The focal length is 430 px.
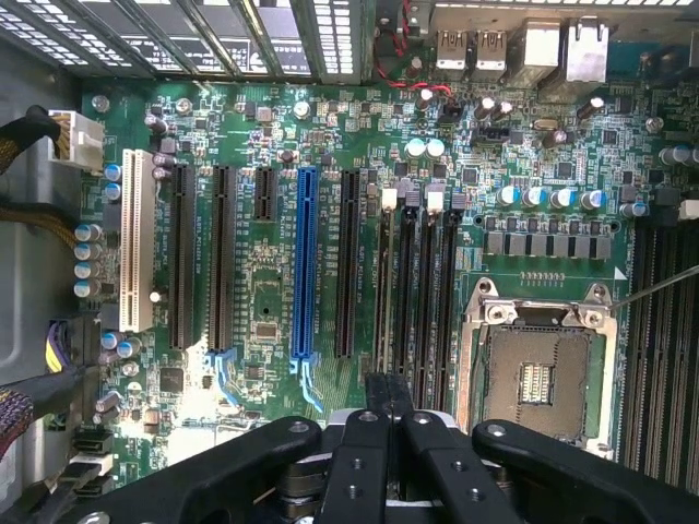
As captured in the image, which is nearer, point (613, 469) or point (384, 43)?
point (613, 469)

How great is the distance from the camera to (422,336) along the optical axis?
0.210 metres

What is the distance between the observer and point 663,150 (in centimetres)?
20.5

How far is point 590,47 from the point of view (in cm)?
17.6

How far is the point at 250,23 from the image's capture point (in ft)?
0.517

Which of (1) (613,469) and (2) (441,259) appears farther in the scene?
(2) (441,259)

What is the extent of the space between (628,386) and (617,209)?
0.290 feet

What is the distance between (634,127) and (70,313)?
0.291 metres

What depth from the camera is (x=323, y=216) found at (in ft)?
0.691

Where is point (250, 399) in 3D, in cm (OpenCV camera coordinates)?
(-4.9, 6.6, 21.6)

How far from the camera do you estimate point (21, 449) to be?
0.648 feet

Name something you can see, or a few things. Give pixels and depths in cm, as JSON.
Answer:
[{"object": "open processor socket", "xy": [538, 372], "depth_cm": 21.1}]

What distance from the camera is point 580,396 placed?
0.692ft

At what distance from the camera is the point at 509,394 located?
0.212 m

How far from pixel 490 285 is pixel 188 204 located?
0.499 ft

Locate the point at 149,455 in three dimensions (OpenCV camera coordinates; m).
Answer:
(-0.102, 0.096, 0.218)

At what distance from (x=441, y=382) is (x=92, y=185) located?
0.653ft

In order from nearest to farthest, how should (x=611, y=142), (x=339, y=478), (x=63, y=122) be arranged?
(x=339, y=478) → (x=63, y=122) → (x=611, y=142)
